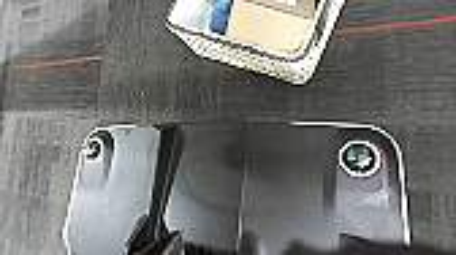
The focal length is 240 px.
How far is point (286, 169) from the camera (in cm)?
41.0
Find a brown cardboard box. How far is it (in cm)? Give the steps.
Location: (264, 25)
Endpoints: (230, 13), (307, 30)
Apparent size = sqrt((307 - 230)^2 + (30 - 13)^2) = 79 px
Real size ≈ 16.3 cm
Depth = focal length * real size / apparent size = 240 * 16.3 / 79 = 49.5 cm
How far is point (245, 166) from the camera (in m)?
0.450
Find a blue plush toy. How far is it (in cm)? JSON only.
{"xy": [215, 17], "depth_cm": 62.2}
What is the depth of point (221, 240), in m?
0.437
